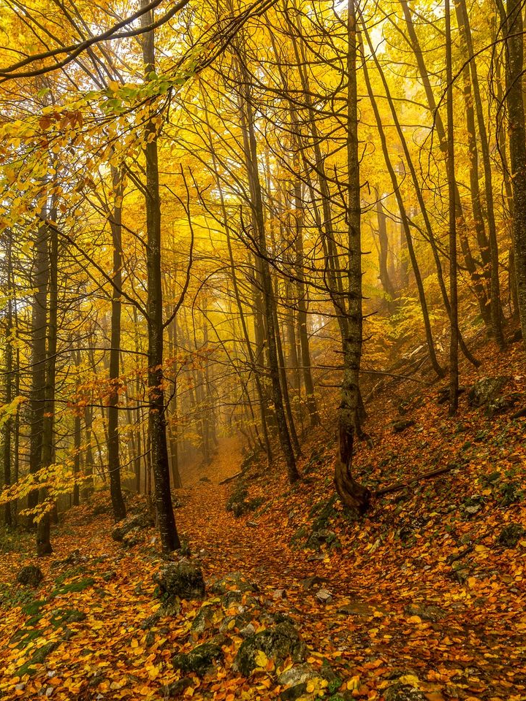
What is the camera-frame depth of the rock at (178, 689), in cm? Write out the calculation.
Opposite edges: (160, 695), (193, 678)
True size across the view ≈ 30.8 cm
Size in pixels = sqrt((193 - 160)^2 + (695 - 678)^2) = 37 px
Focal length ≈ 440 px
Depth = focal length * true size / size in pixels = 440 * 30.8 / 37 = 366.3 cm
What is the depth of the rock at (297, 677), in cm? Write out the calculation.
Opposite edges: (278, 682), (312, 671)
True size across the view ≈ 28.1 cm
Size in pixels = sqrt((312 - 278)^2 + (682 - 671)^2) = 36 px
Depth = focal length * true size / size in pixels = 440 * 28.1 / 36 = 343.4 cm
